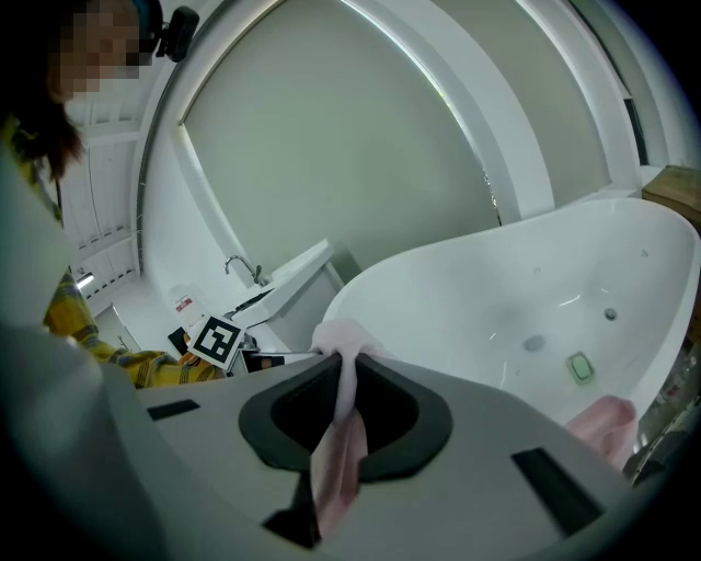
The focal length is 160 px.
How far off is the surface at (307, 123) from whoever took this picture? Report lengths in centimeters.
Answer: ~66.5 centimeters
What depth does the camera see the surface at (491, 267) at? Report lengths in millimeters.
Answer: ~546 millimeters
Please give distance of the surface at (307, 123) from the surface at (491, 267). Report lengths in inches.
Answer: ~43.3 inches
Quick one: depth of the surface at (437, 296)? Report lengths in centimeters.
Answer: ~61.8 centimeters
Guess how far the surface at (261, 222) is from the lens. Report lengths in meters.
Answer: ~0.990 meters
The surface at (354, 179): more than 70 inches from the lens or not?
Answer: no
